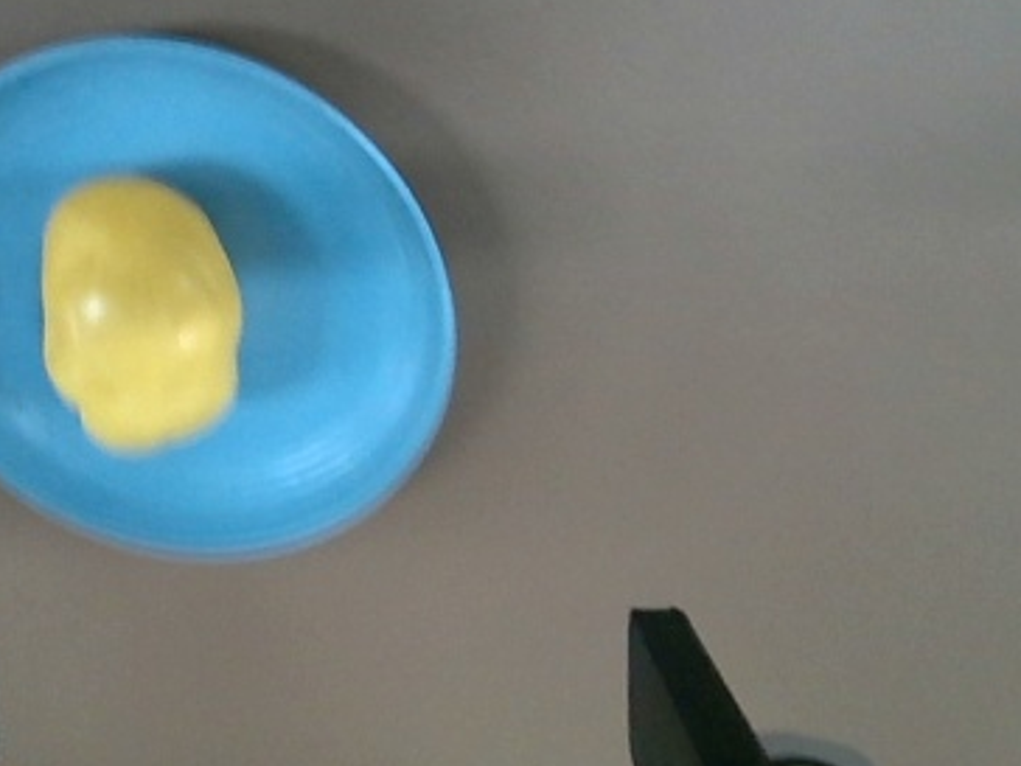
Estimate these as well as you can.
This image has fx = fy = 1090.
Q: depth from camera for the lumpy yellow-orange potato
Tell me briefly.
A: The lumpy yellow-orange potato has a depth from the camera of 35 cm.
Q: Tell me if the lumpy yellow-orange potato is wider than 4.9 cm.
A: Yes
Q: Can u tell how long the lumpy yellow-orange potato is
Tell me briefly.
A: The overall length of the lumpy yellow-orange potato works out to 9 cm.
Q: Estimate depth: the plate. Tell me briefly.
A: In camera coordinates, the plate has a depth of 39 cm.
